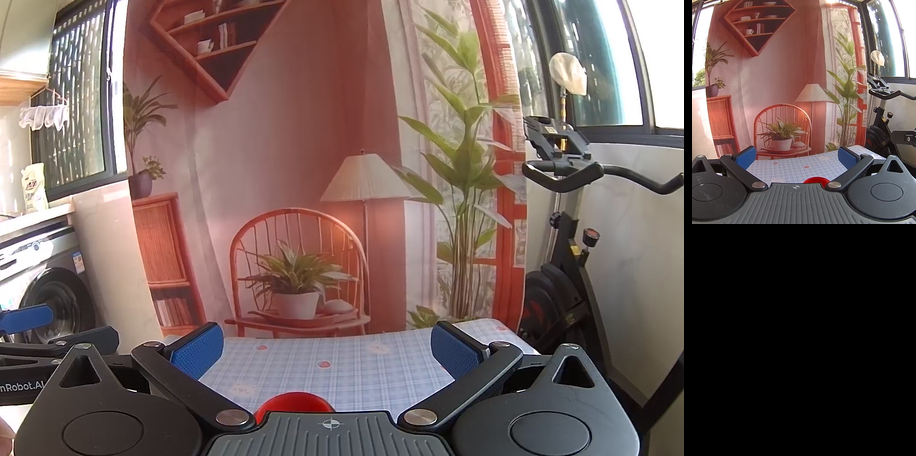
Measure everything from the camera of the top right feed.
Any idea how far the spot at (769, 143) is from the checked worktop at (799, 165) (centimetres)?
~31.1 cm
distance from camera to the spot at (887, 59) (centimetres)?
~123.7 cm
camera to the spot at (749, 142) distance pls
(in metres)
~0.850 m
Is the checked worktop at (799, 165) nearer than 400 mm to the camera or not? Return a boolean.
False
